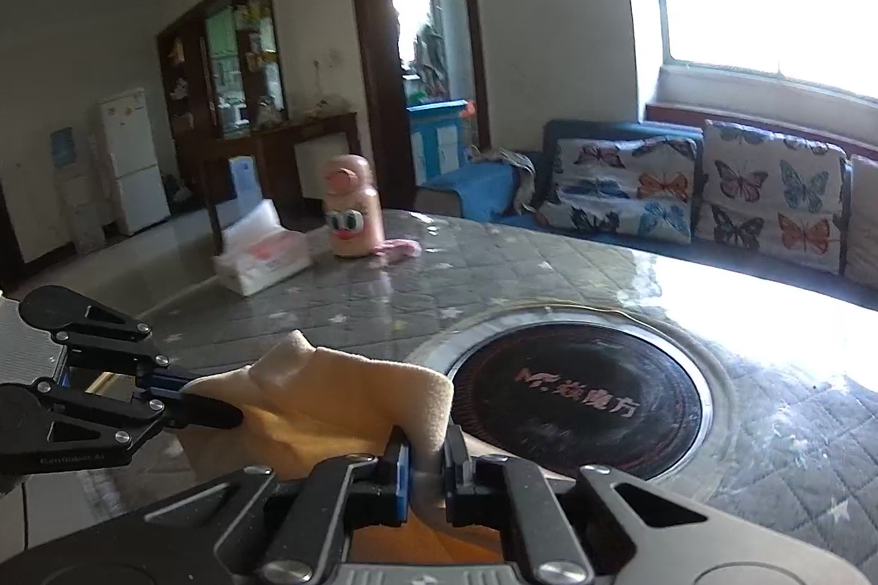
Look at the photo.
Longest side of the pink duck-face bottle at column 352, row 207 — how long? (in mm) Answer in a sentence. From one end to the other, the pink duck-face bottle at column 352, row 207 is roughly 157 mm.
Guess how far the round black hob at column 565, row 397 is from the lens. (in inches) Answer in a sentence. The round black hob at column 565, row 397 lies at roughly 15.4 in from the camera.
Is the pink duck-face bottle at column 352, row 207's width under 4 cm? No.
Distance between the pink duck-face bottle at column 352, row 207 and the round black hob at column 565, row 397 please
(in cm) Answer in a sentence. Measured point to point, the pink duck-face bottle at column 352, row 207 and the round black hob at column 565, row 397 are 43.8 cm apart.
